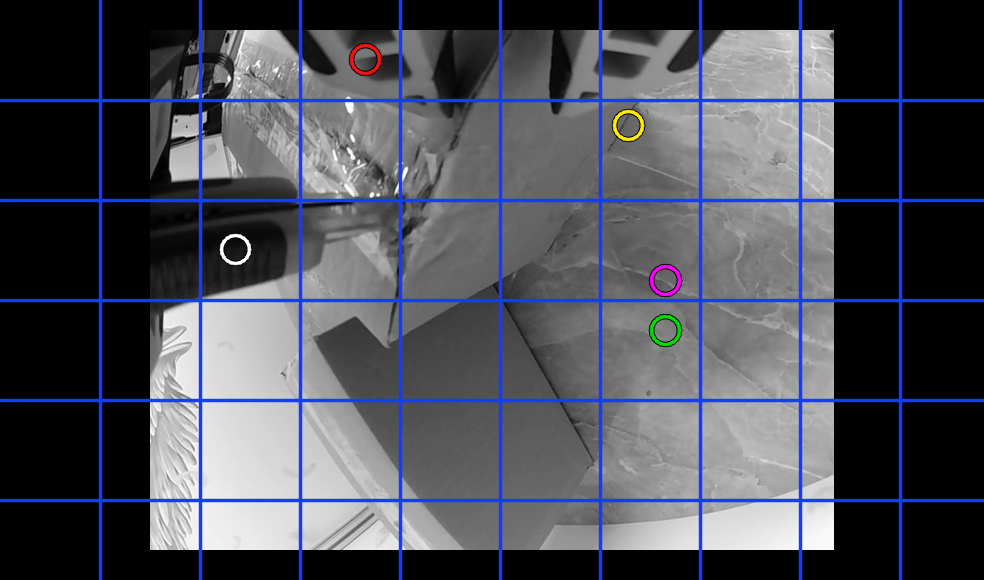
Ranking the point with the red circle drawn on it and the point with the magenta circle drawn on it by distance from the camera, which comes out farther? The point with the magenta circle drawn on it.
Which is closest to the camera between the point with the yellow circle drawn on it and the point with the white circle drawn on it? The point with the white circle drawn on it.
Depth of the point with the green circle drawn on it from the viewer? 23.9 centimetres.
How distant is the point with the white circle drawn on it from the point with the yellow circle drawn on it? 22.6 centimetres.
